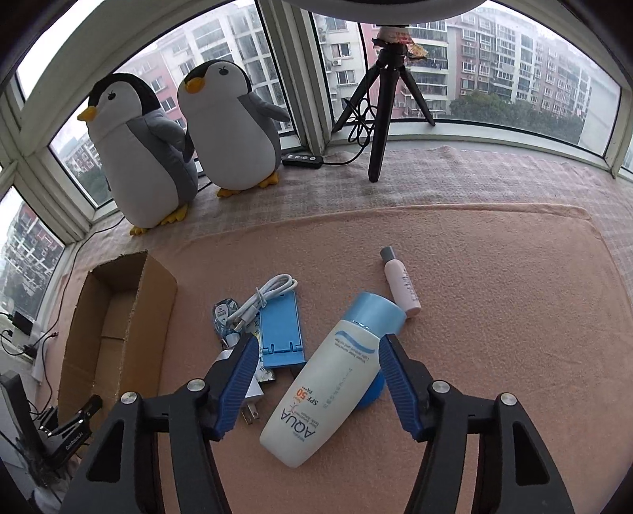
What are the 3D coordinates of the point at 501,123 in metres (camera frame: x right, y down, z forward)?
(0.380, -0.312, 0.323)

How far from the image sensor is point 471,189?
28.0cm

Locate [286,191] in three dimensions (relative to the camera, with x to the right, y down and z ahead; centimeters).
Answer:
(-4.5, -12.1, 33.9)

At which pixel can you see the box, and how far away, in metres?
(118, 324), 0.263 metres

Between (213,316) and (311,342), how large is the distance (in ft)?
0.338

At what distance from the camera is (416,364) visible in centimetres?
8.5

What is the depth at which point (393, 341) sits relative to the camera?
0.332ft

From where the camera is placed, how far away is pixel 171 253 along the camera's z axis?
317 mm

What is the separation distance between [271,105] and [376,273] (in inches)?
10.29

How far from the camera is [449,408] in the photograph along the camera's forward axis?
6.0 centimetres

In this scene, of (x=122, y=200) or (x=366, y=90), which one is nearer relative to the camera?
(x=366, y=90)

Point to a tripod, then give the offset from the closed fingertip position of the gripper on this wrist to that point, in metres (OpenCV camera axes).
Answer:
[379,118], offset (0.078, -0.236, 0.130)

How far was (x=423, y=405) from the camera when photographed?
65 millimetres

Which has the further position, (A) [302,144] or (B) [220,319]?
(A) [302,144]

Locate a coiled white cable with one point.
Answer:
(260, 300)

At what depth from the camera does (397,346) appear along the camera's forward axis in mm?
98

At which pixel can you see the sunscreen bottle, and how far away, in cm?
[325, 388], 15.1 cm

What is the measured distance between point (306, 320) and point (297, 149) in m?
0.306

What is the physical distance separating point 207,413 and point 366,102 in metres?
0.388

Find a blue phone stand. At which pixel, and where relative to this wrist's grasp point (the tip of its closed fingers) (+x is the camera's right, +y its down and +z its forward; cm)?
(281, 328), offset (-3.4, 1.3, 8.8)

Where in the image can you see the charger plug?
(253,391)

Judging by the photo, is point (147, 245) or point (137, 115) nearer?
point (137, 115)

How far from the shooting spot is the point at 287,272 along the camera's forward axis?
259 mm
